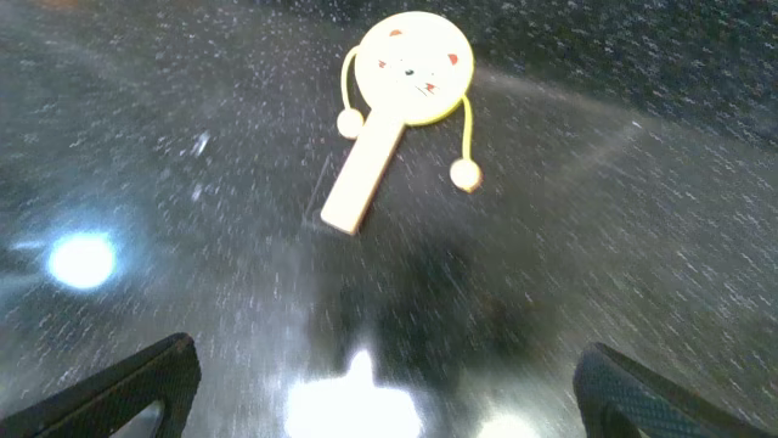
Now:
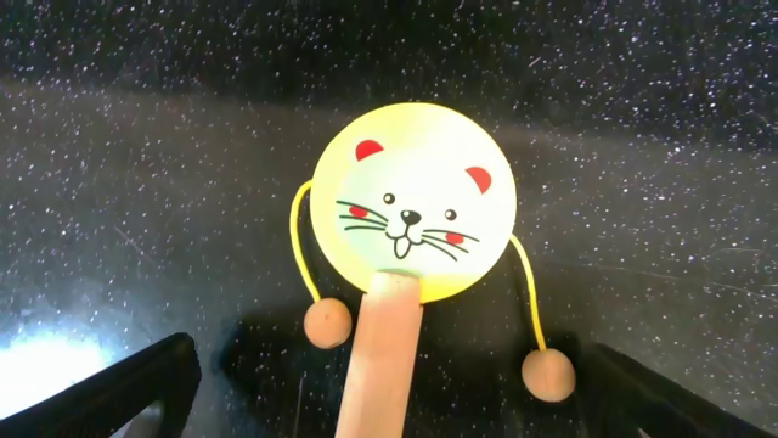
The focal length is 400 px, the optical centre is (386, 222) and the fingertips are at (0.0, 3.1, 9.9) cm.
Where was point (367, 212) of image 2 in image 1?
[387, 66]
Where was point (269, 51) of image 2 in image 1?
out of view
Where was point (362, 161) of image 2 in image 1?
[391, 37]
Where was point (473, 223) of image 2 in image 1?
[442, 80]
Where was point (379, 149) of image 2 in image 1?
[402, 32]
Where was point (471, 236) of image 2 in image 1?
[437, 87]
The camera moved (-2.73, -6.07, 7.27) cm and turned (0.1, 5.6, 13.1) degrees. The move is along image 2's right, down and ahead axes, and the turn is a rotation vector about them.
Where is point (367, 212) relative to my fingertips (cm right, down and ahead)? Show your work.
Match in image 1: (387, 66)
Lens distortion: small
Corrected for the turn = (387, 66) rotated by (-0.1, -5.6, -13.1) degrees = (312, 74)
Disparity in y = 74 - 212 = -138 px
Pixels from centre = 74 - 222 = -148 px
Depth = (focal length * move down - pixels from centre * move ahead) / disparity = (400 * (-6.07) - (-148) * 7.27) / (-138) = (-2428 - (-1075.96)) / (-138) = -1352.04 / (-138) = 9.8 cm
Right of the camera = (x - centre x) * depth / focal length = (367 - 386) * 9.8 / 400 = -0.5 cm
Down from the camera = (y - centre y) * depth / focal length = (212 - 222) * 9.8 / 400 = -0.2 cm
Offset = (right, down, depth) - fingertips = (-0.5, -0.2, 9.8) - (0.0, 3.1, 9.9) = (-0.5, -3.3, -0.1) cm
If I closed now, would that point be between the fingertips? no
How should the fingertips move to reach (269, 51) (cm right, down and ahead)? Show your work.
Match in image 1: out of view, so can't triangulate
Depth by eye ≈ 11.1 cm
Right of the camera = (x - centre x) * depth / focal length = (269 - 386) * 11.1 / 400 = -3.2 cm
Down from the camera = (y - centre y) * depth / focal length = (51 - 222) * 11.1 / 400 = -4.7 cm
Offset = (right, down, depth) - fingertips = (-3.2, -4.7, 11.1) - (0.0, 3.1, 9.9) = (-3.2, -7.8, 1.2) cm
If I closed now, would that point be between the fingertips? no
